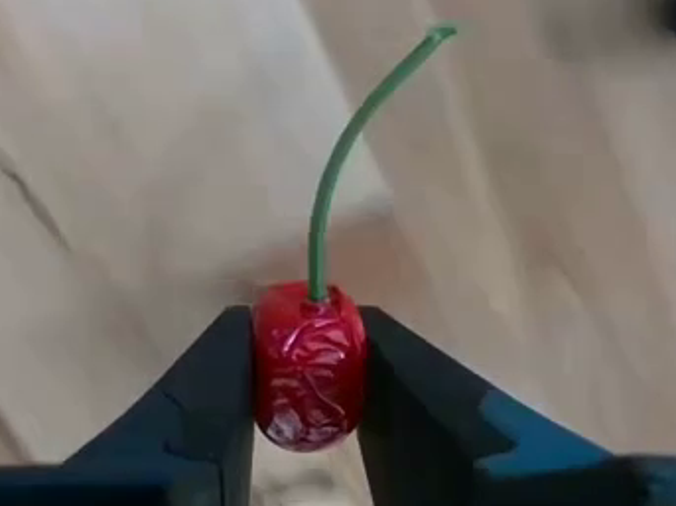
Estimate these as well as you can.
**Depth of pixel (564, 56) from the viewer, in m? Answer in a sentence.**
The distance between the lens and pixel (564, 56) is 0.104m.

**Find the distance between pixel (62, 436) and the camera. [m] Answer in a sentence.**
Measured from the camera, pixel (62, 436) is 0.125m away.

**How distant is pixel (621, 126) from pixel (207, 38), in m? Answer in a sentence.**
In the real scene, pixel (207, 38) and pixel (621, 126) are separated by 0.068m, point to point.

